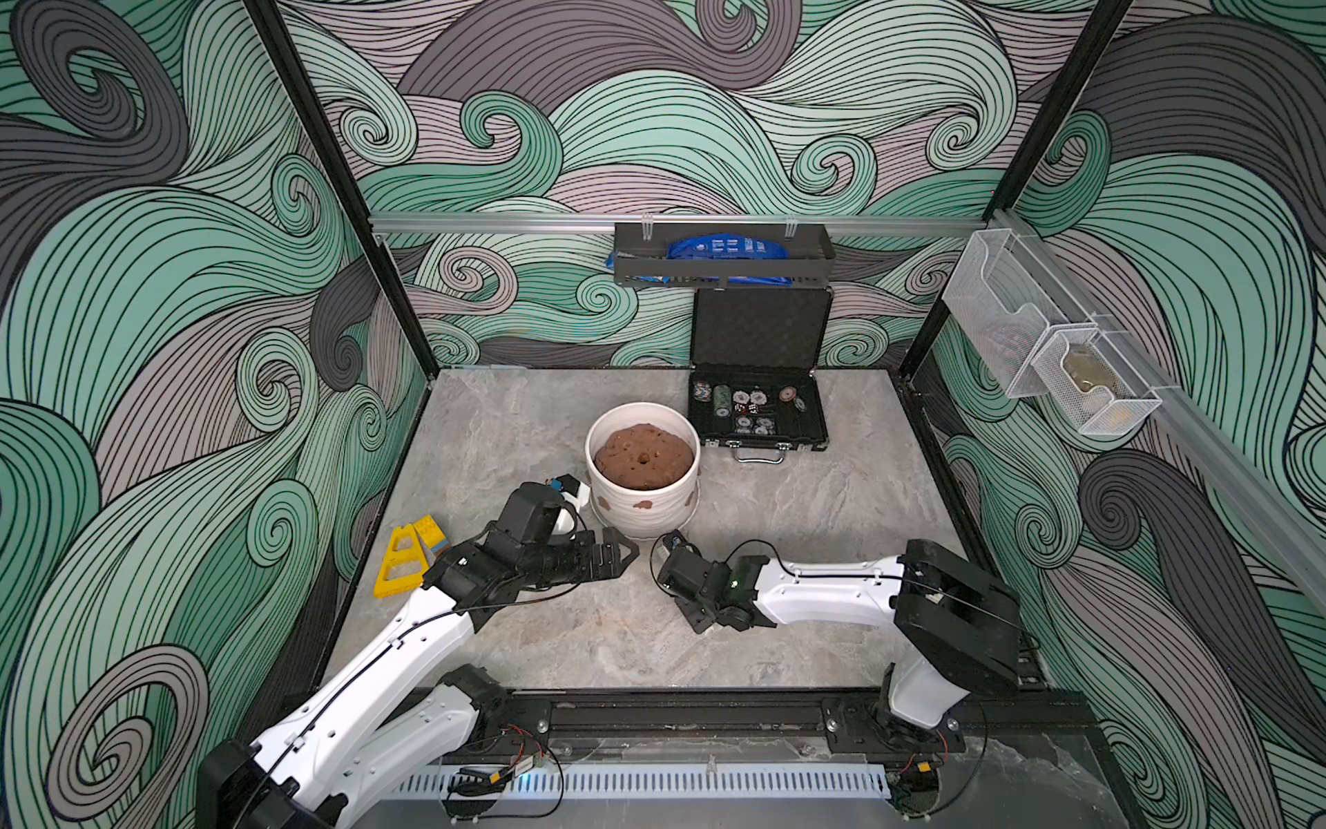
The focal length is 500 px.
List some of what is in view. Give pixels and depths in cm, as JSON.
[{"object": "black poker chip case", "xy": [753, 386], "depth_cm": 118.5}]
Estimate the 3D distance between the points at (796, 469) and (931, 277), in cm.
51.1
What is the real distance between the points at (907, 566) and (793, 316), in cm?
72.3
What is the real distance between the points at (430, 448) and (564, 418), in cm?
29.2
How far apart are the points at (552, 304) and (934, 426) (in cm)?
93.4
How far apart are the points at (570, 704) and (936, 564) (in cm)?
58.5
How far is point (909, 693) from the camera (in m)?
0.584
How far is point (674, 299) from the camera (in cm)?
113.0
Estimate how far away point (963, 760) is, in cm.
71.9
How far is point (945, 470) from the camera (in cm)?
110.4
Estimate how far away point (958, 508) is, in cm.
102.6
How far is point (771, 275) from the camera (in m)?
0.905
